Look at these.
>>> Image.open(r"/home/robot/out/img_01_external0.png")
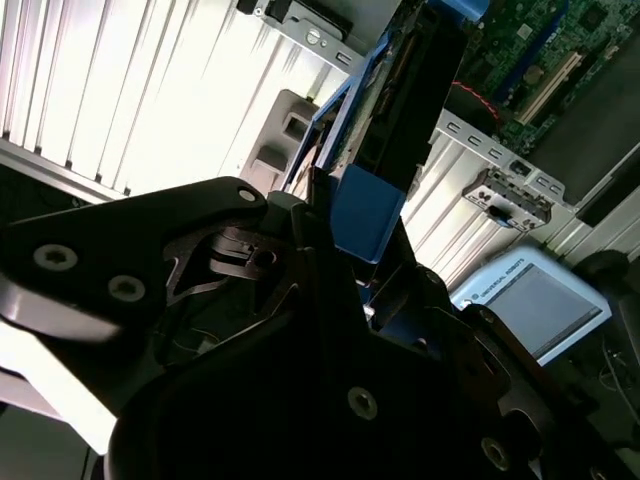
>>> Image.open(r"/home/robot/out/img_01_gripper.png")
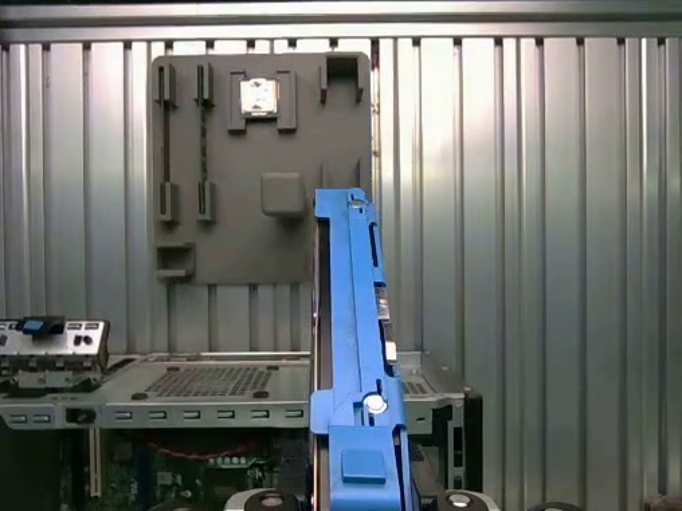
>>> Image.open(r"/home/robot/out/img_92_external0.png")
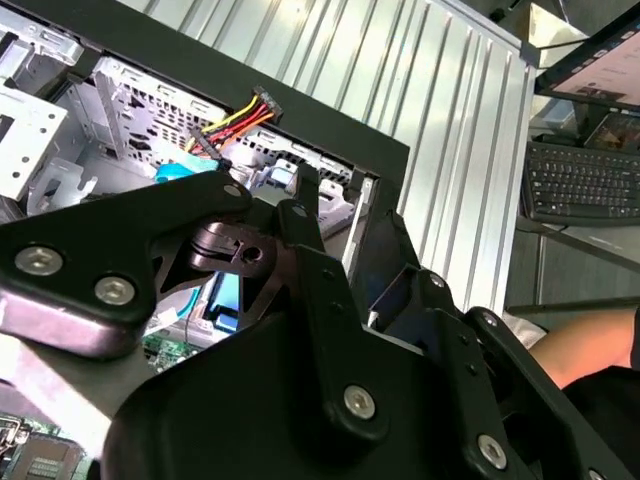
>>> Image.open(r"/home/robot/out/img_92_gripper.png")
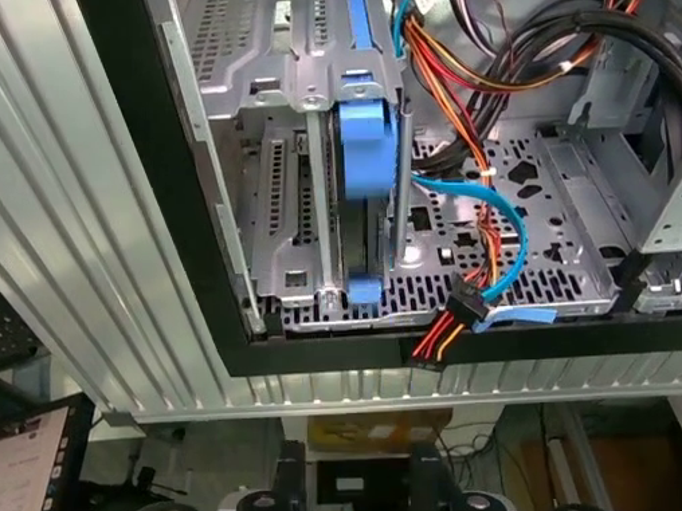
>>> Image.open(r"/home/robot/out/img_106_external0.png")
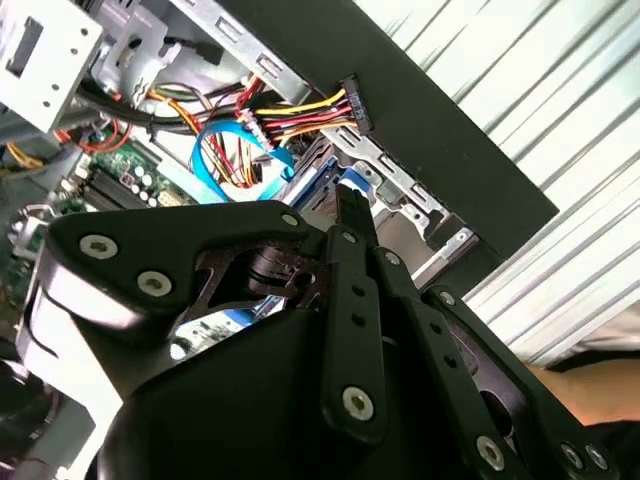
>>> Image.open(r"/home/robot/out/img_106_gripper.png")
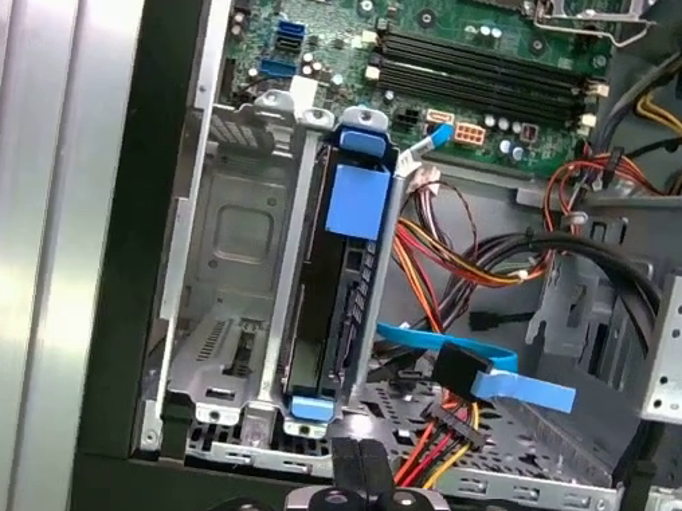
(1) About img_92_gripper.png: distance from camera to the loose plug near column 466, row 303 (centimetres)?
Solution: 21.7
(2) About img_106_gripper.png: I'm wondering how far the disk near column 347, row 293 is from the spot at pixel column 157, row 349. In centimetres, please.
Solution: 7.6
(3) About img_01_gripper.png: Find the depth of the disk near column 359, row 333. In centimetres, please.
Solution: 16.4
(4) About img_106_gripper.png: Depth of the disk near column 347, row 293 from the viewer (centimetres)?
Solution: 21.4
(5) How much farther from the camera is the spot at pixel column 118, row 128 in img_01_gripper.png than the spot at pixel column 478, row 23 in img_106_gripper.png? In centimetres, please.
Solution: 16.3
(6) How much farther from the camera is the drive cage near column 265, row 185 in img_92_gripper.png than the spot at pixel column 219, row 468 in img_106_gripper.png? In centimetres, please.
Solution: 14.6
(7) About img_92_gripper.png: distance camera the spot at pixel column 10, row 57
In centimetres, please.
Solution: 34.3
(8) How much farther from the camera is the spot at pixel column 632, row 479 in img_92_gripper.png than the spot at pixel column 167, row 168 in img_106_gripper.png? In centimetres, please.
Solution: 242.3
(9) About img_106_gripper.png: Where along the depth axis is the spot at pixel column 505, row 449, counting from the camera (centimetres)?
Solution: 26.7
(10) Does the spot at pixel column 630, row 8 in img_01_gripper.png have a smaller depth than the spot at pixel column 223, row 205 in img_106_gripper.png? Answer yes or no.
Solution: No
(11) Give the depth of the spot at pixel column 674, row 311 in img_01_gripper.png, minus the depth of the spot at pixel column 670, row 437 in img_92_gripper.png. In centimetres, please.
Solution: -212.9
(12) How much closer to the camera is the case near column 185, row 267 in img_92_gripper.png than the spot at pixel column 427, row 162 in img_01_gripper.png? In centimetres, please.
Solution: 27.9
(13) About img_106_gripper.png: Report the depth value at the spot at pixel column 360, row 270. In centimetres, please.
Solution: 21.3
